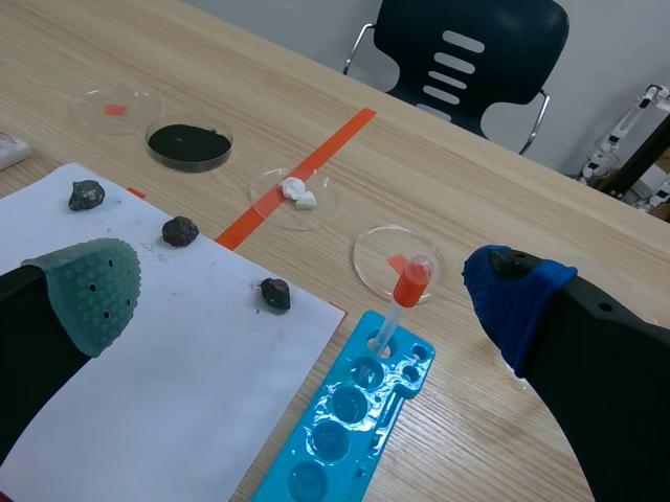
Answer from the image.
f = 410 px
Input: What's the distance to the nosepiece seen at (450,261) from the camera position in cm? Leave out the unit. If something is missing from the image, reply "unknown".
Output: unknown
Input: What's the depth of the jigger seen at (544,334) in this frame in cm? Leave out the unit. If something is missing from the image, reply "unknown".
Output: unknown
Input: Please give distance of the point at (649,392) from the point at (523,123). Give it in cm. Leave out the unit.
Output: 125.1
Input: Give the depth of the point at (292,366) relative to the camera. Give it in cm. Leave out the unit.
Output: 29.9
